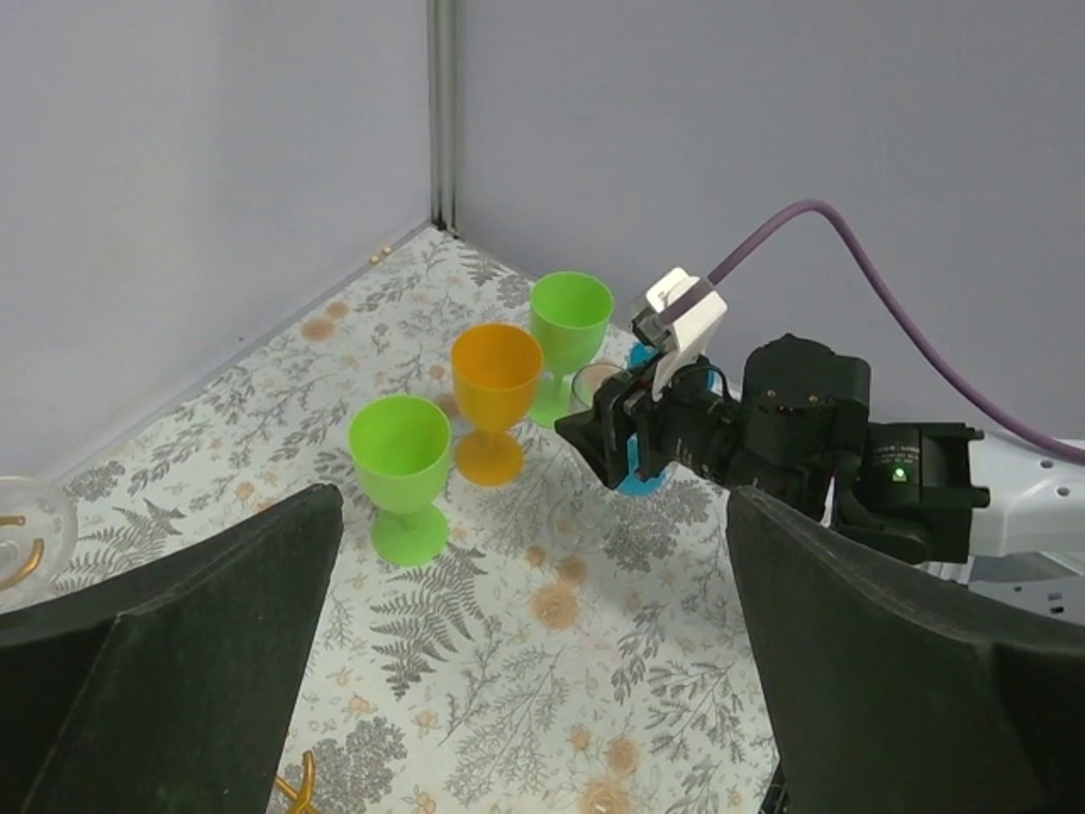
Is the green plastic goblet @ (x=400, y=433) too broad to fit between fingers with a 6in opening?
No

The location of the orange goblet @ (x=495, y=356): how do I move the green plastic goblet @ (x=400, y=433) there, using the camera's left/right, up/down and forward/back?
3.1in right, 2.9in up and 2.4in forward

